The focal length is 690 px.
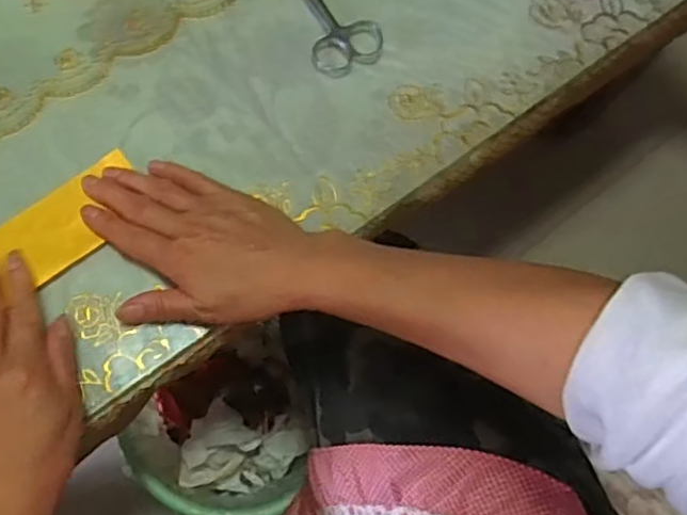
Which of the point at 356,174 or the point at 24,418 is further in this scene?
the point at 356,174

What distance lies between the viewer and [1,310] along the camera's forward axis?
369 millimetres

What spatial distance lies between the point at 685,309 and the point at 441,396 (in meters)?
0.195

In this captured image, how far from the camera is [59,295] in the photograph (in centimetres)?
41.4

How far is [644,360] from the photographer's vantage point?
300mm

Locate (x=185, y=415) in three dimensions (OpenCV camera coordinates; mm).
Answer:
(-172, 170, 730)

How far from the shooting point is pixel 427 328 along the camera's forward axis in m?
0.363

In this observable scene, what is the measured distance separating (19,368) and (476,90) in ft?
1.168

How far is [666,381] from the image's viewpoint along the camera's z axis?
0.297 m

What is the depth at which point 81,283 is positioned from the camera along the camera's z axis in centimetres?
42.0

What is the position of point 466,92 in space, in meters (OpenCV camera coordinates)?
(0.082, -0.116, 0.508)

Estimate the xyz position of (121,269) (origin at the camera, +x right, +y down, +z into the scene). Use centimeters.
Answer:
(-14.3, 0.8, 42.7)

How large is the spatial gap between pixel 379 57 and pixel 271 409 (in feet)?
1.311

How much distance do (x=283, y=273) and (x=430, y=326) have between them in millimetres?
85

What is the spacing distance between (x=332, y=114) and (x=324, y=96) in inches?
0.60

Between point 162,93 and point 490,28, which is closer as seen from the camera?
point 162,93

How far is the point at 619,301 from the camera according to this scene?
1.007ft

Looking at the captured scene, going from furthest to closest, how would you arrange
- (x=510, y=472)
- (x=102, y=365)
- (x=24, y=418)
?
(x=510, y=472) → (x=102, y=365) → (x=24, y=418)

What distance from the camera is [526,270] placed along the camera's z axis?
0.346m

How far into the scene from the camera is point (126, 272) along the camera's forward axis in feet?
1.402

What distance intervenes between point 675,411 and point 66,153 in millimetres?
370

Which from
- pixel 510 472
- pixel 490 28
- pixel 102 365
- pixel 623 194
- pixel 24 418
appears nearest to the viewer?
pixel 24 418
